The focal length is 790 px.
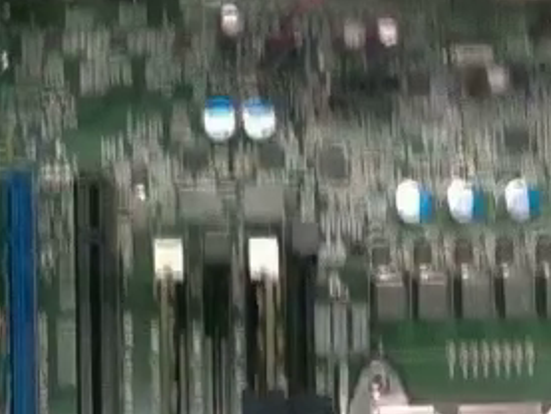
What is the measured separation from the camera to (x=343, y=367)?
0.198m

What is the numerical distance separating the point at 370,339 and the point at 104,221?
7.1 centimetres

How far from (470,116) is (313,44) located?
0.043 m

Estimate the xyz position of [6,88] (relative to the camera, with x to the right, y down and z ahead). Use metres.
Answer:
(-0.066, -0.029, 0.188)

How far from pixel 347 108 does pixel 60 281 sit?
0.267ft

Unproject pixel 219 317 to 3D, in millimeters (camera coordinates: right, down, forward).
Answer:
(-14, 26, 193)

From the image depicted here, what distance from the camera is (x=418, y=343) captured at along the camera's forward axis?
19.9 cm

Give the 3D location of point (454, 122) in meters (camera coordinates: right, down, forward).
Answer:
(0.044, -0.021, 0.196)

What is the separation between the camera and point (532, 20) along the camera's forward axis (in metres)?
0.195

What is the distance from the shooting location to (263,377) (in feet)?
0.637

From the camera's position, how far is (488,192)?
0.648 ft

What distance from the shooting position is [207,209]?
0.624ft

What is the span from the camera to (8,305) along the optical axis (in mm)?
181

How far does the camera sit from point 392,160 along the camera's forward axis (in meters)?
0.196

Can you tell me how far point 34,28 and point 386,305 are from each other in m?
0.109

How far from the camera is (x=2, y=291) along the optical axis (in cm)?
17.7

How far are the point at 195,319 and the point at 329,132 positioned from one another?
0.056 meters

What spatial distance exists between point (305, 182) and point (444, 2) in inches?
2.19
